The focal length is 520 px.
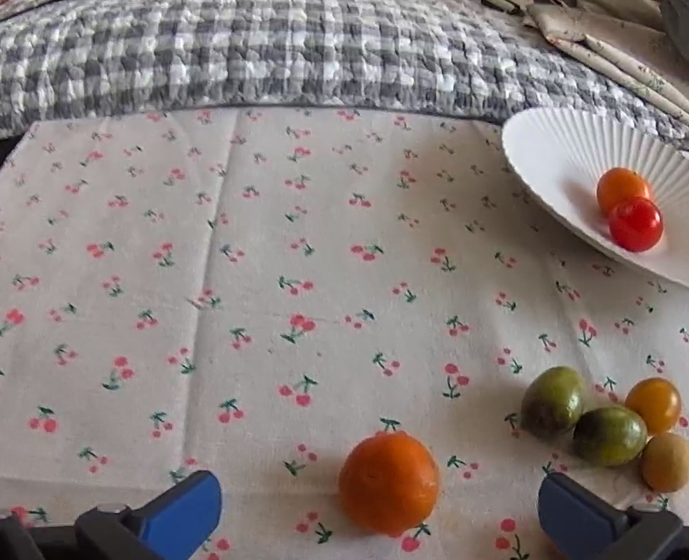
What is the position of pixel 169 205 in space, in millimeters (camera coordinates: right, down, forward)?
(-108, -48, 308)

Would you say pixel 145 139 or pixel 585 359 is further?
pixel 145 139

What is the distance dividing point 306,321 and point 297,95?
0.223 m

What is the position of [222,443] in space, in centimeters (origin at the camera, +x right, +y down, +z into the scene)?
(-5.0, 6.5, 20.0)

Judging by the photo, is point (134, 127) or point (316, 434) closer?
point (316, 434)

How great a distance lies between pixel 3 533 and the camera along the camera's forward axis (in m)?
0.070

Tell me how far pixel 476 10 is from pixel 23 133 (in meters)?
0.498

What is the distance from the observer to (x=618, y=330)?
0.265 metres

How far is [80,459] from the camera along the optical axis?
0.186m

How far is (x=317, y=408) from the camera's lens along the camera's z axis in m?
0.217

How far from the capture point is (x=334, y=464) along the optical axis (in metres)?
0.198

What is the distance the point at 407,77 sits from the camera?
16.15 inches

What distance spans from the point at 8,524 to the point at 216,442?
12.9cm

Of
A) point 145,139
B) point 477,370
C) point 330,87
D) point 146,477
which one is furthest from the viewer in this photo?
point 330,87

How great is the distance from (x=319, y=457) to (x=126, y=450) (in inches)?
3.15

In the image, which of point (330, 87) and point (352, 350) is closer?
point (352, 350)

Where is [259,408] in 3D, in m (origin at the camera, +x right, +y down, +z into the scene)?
(-0.036, 0.054, 0.213)

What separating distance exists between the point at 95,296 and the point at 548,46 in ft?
1.551

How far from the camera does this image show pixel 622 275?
30.3cm

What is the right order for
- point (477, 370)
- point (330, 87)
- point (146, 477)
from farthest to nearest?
point (330, 87)
point (477, 370)
point (146, 477)

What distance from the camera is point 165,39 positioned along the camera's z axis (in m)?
0.390

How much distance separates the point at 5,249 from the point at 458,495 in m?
0.288

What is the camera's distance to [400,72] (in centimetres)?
41.0
